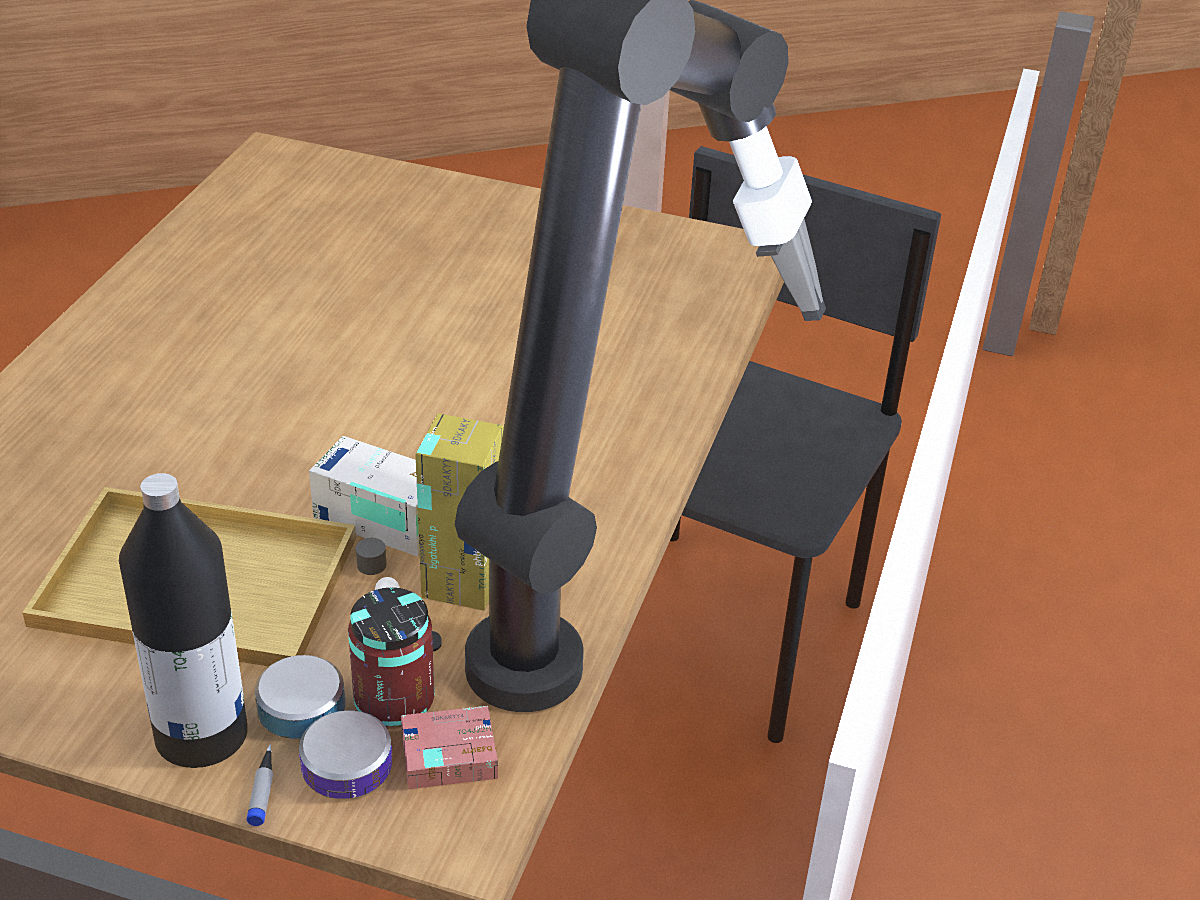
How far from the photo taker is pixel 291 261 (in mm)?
2227

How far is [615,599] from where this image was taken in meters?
1.738

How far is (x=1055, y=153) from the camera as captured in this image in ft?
11.261

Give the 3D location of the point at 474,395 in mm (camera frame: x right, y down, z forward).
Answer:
(-154, -67, 2008)

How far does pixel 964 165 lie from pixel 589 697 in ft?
10.409

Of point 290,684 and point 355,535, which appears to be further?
point 355,535

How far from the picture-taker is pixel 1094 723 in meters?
2.888

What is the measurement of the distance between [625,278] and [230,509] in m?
0.684

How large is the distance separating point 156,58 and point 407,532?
2.605 metres

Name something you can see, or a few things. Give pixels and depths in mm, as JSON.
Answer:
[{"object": "marker", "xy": [261, 791], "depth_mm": 1501}]

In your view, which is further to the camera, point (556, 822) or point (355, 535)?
point (556, 822)

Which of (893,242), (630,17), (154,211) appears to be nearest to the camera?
(630,17)

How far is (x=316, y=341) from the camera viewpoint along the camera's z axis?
208.4 cm

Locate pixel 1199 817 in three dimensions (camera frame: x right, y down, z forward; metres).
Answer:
(1.001, 0.614, 2.733)

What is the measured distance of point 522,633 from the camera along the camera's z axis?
61.84 inches

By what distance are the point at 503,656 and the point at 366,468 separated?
0.301 metres

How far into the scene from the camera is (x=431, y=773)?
152.0 centimetres

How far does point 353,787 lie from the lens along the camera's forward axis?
150.4 centimetres
